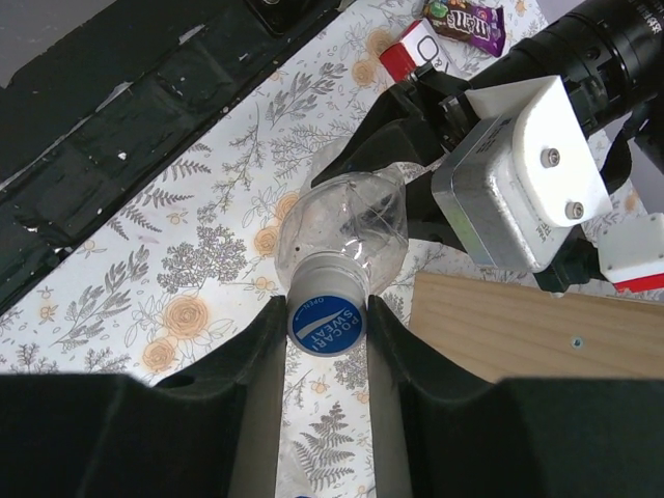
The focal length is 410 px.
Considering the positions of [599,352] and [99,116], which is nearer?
[599,352]

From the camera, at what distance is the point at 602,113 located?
0.182 metres

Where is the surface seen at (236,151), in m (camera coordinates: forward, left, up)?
(0.395, 0.093, 0.098)

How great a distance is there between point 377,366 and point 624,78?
0.560 ft

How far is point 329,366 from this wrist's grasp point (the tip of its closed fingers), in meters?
0.317

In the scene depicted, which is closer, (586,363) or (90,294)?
(586,363)

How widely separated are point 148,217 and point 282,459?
28.2 cm

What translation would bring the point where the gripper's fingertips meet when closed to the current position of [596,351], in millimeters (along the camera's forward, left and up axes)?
(141, -191, -51)

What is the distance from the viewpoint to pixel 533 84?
0.419 feet

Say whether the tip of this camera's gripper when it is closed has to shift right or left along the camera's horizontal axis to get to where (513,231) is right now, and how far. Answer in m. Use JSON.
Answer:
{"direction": "right", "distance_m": 0.055}

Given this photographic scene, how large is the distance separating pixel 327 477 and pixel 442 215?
365mm

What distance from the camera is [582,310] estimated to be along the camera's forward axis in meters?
0.302

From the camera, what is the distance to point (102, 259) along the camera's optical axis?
1.149 feet

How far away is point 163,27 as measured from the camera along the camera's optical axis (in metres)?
0.362

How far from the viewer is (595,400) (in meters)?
0.033

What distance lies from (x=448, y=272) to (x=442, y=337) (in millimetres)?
105

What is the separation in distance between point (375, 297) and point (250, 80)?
1.098ft

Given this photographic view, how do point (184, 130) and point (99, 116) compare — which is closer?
point (99, 116)

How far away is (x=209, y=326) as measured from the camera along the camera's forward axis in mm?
392

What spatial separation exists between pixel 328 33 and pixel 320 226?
33.2 cm

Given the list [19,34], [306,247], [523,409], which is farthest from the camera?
[19,34]

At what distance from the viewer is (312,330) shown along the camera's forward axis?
13.9cm

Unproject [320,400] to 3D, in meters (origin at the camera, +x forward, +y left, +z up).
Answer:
(0.445, 0.013, -0.161)

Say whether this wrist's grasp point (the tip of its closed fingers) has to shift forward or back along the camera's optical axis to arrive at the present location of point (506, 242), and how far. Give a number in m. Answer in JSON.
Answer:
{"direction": "back", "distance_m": 0.025}

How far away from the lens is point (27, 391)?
0.034 m

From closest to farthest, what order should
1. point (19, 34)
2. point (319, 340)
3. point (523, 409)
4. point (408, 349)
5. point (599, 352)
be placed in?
1. point (523, 409)
2. point (408, 349)
3. point (319, 340)
4. point (599, 352)
5. point (19, 34)

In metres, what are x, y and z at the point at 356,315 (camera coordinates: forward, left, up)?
(0.137, -0.008, -0.021)
